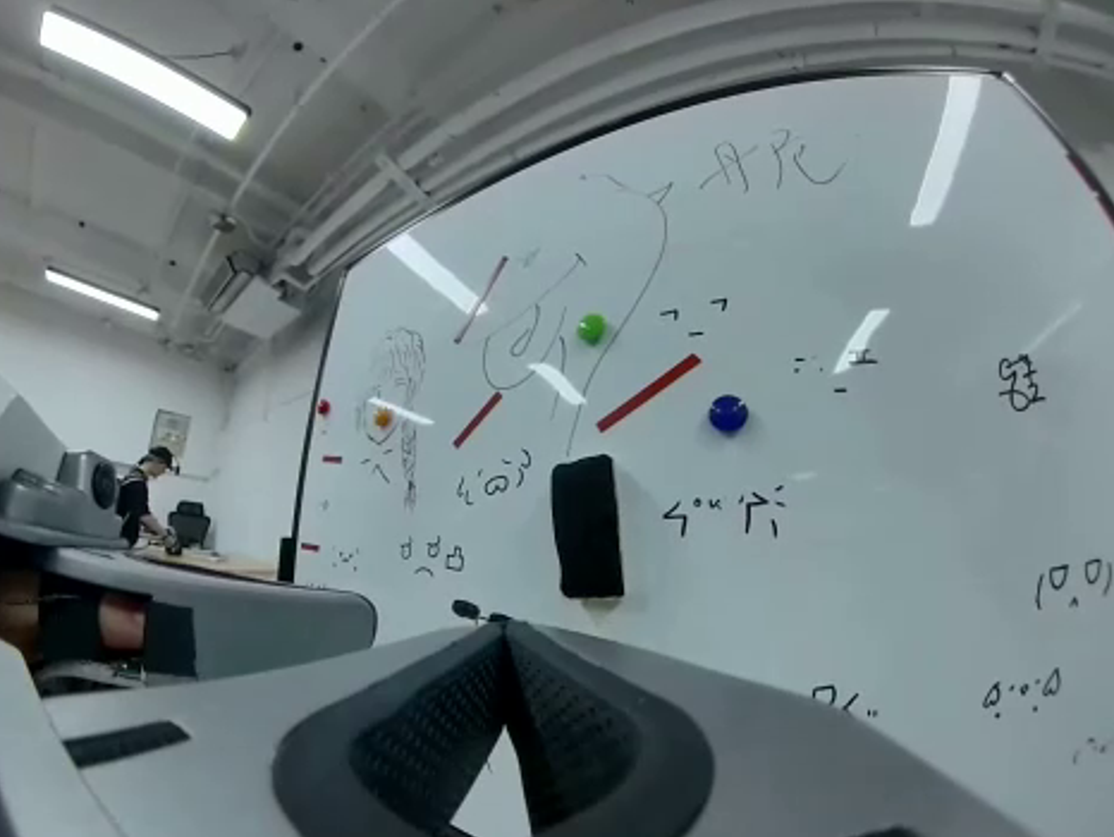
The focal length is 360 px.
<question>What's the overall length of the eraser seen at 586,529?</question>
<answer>That's around 11.3 cm.</answer>
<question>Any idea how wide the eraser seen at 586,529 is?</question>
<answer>Just about 5.0 cm.</answer>
